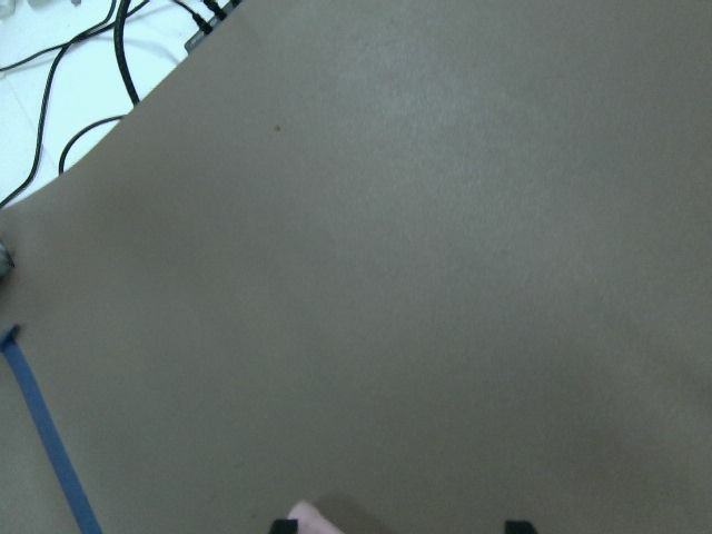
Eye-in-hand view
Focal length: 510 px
The estimated depth of the point at (306, 306) from the camera is 9.1 inches.
Looking at the point at (293, 65) and the point at (695, 210), what sits nearer the lens is the point at (695, 210).
Going straight from the point at (539, 119) to the point at (653, 342) covers 3.9 inches.
The point at (653, 342) appears at a camera distance of 7.3 inches.
Looking at the point at (40, 66) and the point at (414, 130), the camera sits closer to the point at (414, 130).
In camera coordinates, the point at (539, 119) has a depth of 8.6 inches.
